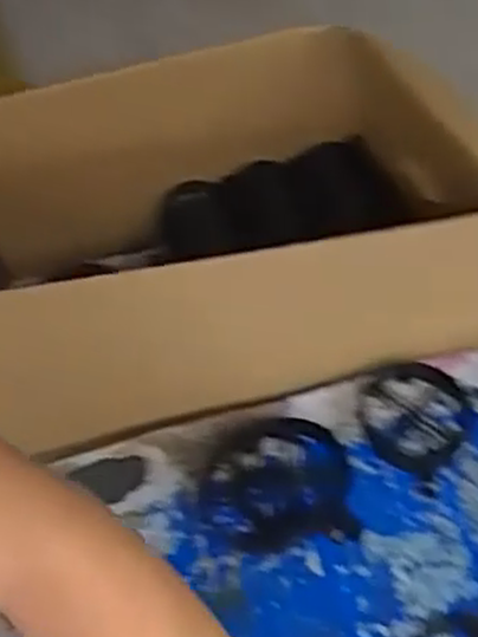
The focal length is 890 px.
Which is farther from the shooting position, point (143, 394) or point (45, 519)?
point (143, 394)

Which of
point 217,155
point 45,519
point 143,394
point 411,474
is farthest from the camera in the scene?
point 217,155

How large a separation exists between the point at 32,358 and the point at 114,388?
0.269 ft

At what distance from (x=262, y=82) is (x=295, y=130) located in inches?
3.44

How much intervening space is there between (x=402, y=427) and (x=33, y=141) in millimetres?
662

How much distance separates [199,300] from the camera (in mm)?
863

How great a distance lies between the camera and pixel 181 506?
0.77m

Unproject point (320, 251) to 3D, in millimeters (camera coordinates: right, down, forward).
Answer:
(79, -66, 858)

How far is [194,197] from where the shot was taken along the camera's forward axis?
50.05 inches

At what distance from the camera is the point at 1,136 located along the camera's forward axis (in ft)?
3.88

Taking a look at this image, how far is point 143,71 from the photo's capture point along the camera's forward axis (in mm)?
1145

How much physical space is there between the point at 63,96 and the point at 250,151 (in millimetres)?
264

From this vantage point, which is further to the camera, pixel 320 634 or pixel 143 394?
pixel 143 394

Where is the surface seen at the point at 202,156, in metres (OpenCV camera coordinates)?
(-0.051, -0.226, 1.225)

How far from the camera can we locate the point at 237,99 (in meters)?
1.16

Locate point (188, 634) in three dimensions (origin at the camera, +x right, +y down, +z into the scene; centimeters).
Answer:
(-2.3, 14.7, 43.3)

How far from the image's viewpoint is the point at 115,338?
2.826 ft

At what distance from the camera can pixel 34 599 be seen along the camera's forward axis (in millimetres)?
400

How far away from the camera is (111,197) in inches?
49.88

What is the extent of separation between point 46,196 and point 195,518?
640mm

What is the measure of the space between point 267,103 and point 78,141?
26.6 centimetres

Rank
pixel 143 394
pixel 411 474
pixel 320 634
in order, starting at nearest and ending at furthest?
pixel 320 634, pixel 411 474, pixel 143 394

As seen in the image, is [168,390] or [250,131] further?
[250,131]
